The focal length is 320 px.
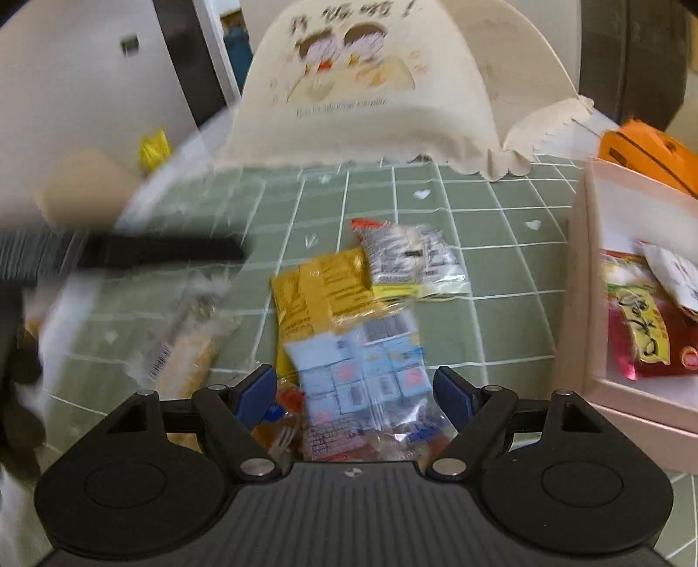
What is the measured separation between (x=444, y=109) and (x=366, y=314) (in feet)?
0.818

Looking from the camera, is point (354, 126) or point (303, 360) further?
point (354, 126)

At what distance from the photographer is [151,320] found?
0.820ft

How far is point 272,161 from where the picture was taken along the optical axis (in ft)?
1.270

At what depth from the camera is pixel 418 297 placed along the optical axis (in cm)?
21.4

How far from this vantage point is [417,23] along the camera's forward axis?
0.904 ft

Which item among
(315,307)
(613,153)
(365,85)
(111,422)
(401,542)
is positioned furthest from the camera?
(365,85)

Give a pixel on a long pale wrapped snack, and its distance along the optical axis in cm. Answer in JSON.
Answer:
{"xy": [188, 353], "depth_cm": 21.9}

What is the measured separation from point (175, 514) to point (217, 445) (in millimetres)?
24

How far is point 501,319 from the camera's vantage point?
0.635 feet

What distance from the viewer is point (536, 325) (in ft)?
0.607

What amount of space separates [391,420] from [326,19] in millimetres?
452

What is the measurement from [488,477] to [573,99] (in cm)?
61.1

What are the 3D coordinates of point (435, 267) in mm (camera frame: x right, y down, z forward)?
(54, -20, 216)

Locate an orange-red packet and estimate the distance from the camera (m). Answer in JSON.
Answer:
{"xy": [283, 419], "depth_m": 0.147}

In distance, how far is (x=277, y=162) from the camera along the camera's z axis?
1.260ft

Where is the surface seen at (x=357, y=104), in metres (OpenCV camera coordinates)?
(0.002, -0.217, 0.325)

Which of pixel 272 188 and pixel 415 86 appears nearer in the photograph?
pixel 415 86

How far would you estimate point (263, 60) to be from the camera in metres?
0.347

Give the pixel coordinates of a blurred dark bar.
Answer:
(130, 253)
